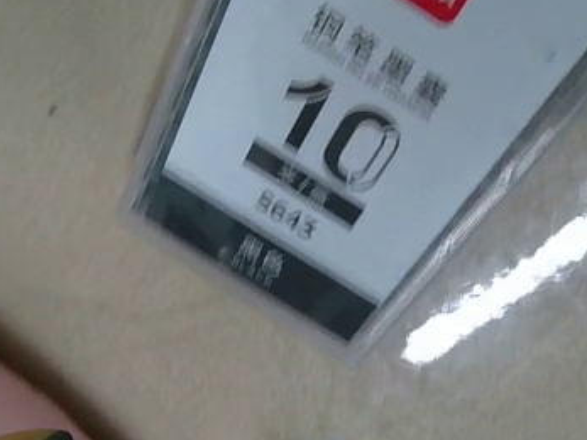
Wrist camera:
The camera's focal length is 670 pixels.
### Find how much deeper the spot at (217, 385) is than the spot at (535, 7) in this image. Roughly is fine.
About 81 millimetres further away.

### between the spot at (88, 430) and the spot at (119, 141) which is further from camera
It would be the spot at (88, 430).

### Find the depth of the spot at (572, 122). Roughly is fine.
It's about 99 millimetres away.

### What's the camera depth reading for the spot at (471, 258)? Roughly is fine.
About 119 millimetres from the camera.

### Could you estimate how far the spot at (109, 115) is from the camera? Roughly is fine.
131 millimetres from the camera.

